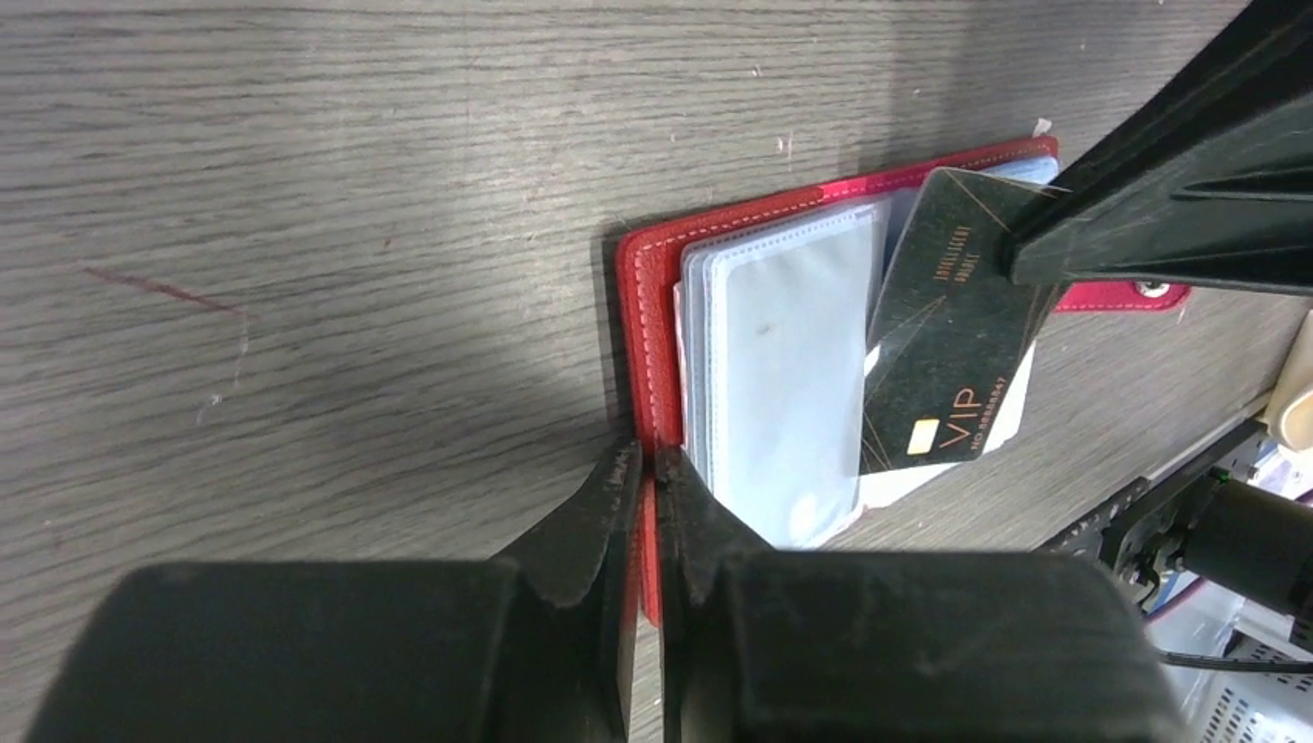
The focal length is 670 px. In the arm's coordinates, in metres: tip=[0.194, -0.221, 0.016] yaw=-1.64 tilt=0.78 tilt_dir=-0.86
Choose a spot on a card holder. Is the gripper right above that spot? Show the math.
Card holder: pixel (652, 293)
Where the gripper would land: (632, 447)
Error right in the picture ≈ -0.001 m
Error up in the picture ≈ 0.038 m
Picture right, in the arm's axes = (cos(yaw), sin(yaw)) = (cos(-1.64), sin(-1.64)) = (-0.069, -0.998)
Picture up, in the arm's axes = (-sin(yaw), cos(yaw)) = (0.998, -0.069)
Move = error right × picture right + error up × picture up = -0.001 × (-0.069, -0.998) + 0.038 × (0.998, -0.069) = (0.038, -0.002) m
New position = tip + move = (0.194, -0.221) + (0.038, -0.002) = (0.232, -0.223) m
Distance to move = √(0.038² + (-0.002)²) = 0.038 m
Lined up (within 0.02 m)? 0.038 ≥ 0.02, so no
